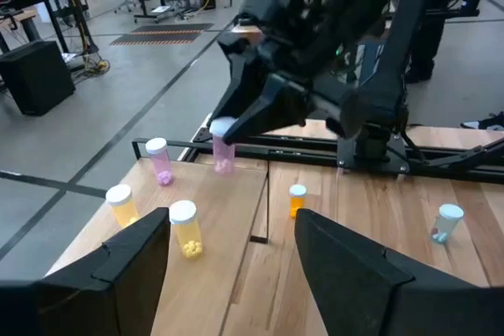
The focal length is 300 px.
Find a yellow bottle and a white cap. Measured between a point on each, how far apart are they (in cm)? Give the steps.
Yellow bottle: at (183, 209), depth ≈ 28.0 cm
White cap: at (119, 195), depth ≈ 31.0 cm
Offset across the image ≈ 7.0 cm
Depth offset = 31.0 - 28.0 = 3.0 cm
Straight-line distance = sqrt(offset across the image^2 + depth offset^2) = sqrt(7.0^2 + 3.0^2) = 7.6 cm
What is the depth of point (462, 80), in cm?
255.4
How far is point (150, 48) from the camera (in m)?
4.180
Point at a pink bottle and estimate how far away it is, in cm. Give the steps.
Location: (156, 146)
Opposite edges: (154, 138), (163, 185)
Apparent size = sqrt((163 - 154)^2 + (185 - 138)^2) = 48 px
Real size ≈ 6.5 cm
Depth = focal length * real size / apparent size = 300 * 6.5 / 48 = 40.6 cm
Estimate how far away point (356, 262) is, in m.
0.072
